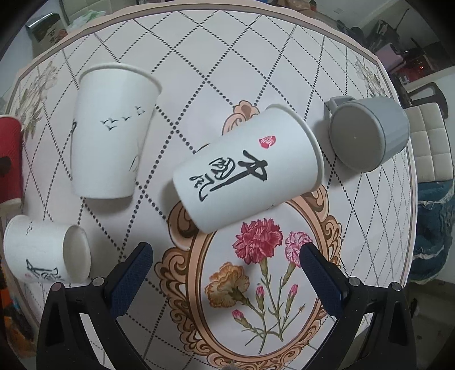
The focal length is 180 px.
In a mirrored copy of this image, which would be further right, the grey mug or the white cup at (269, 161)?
The white cup
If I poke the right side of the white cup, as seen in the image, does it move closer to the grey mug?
No
